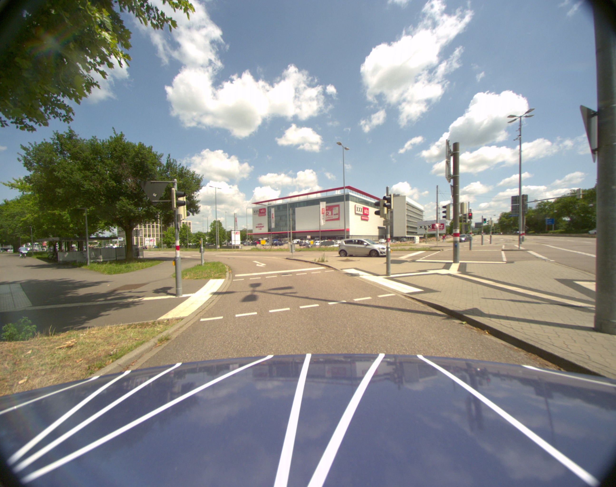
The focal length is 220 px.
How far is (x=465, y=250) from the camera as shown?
21745mm

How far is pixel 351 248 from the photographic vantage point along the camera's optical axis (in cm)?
1699

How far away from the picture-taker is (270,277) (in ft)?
34.0

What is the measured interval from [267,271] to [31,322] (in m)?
8.49

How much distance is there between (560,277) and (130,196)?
24802 mm

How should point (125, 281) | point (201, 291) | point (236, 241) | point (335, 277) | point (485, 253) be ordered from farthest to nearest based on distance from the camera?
point (236, 241)
point (485, 253)
point (125, 281)
point (335, 277)
point (201, 291)

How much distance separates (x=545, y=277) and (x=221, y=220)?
78.9m

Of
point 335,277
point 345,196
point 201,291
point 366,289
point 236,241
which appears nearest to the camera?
point 366,289

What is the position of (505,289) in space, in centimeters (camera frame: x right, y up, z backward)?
(586, -131, -646)

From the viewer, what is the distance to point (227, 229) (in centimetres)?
7564

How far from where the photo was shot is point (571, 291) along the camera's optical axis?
586 cm

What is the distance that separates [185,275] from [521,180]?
3364 cm

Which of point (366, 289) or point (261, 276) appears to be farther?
point (261, 276)

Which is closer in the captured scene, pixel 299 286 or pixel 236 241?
pixel 299 286

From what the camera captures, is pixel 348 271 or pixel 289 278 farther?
pixel 348 271

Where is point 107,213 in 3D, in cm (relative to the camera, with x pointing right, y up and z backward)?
(-1768, 279, -1891)

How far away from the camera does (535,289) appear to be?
20.7 feet

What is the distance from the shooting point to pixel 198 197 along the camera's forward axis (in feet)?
77.7

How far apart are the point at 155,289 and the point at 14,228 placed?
62943mm

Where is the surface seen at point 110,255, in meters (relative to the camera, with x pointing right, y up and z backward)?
(-20.72, -1.04, -22.60)

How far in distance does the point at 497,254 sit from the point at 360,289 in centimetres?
1458

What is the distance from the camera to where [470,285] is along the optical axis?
23.5 feet

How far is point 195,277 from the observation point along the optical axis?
10531 millimetres
